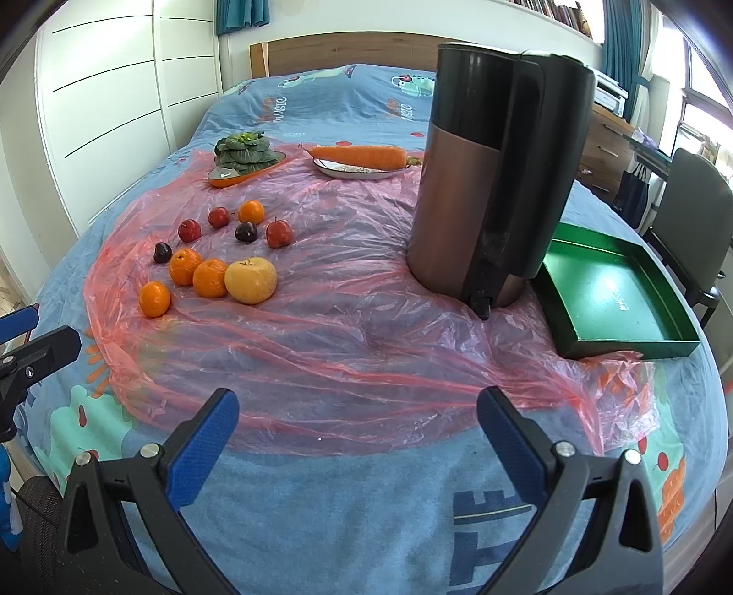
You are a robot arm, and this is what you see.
What distance is the point at x=593, y=296 from the camera at? No need to be exact. Answer in a sentence.
Answer:
It's about 266 mm away.
Which is more close to camera, the point at x=257, y=278 or the point at x=492, y=114? Answer in a sentence.
Answer:
The closer one is the point at x=492, y=114.
Distance of the point at x=298, y=149 from the lens? No need to be exact. Tell me briefly.
Answer:
About 534 mm from the camera.
The point at x=507, y=250 — depth? No need to be exact. Answer in a sentence.
Answer:
It's about 158 mm away.
So how far is the point at x=356, y=436 from the point at x=257, y=278? No need to be exact. Answer in a sentence.
Answer:
My estimate is 169 mm.
What's the depth of the point at x=356, y=436 in this frame? No need to be exact. Tell me briefly.
Answer:
Looks like 176 mm.
Estimate the camera's range to the point at x=440, y=79. No need to be exact. Tell me briefly.
Answer:
About 162 mm from the camera.
Distance from the point at x=492, y=114 to the point at x=593, y=296? No need to be exact. Answer in a sentence.
Answer:
That's roughly 269 mm.
